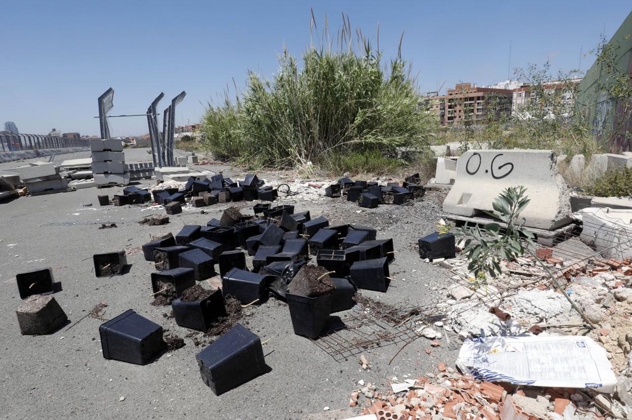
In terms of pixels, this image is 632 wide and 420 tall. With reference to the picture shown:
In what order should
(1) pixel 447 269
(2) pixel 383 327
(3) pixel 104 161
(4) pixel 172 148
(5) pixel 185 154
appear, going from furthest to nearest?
(5) pixel 185 154, (4) pixel 172 148, (3) pixel 104 161, (1) pixel 447 269, (2) pixel 383 327

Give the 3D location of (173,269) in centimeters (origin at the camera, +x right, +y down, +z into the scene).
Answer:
(-163, 69, 427)

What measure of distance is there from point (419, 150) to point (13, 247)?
12584mm

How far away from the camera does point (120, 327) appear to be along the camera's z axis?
10.4 feet

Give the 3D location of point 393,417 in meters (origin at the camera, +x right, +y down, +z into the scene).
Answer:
(0.49, 1.32, 2.37)

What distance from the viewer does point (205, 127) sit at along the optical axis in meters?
23.7

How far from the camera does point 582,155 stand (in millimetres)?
9305

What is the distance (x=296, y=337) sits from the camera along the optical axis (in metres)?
3.42

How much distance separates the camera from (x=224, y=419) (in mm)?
2480

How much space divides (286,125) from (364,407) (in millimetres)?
12788

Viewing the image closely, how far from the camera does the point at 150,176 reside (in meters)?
15.5

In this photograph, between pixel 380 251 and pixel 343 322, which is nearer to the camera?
pixel 343 322

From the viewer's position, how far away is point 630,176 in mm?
6801

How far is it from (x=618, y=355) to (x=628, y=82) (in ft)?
34.6

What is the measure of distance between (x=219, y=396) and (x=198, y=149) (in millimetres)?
35876

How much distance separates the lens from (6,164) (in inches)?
861

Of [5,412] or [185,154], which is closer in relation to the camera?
[5,412]

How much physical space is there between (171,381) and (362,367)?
1487 mm

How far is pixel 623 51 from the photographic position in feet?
46.5

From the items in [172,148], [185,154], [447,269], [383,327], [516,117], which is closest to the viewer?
[383,327]

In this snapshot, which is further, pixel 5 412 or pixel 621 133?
pixel 621 133

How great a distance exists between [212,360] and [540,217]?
4.87 meters

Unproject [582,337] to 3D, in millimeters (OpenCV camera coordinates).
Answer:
(1907, 911, 2666)
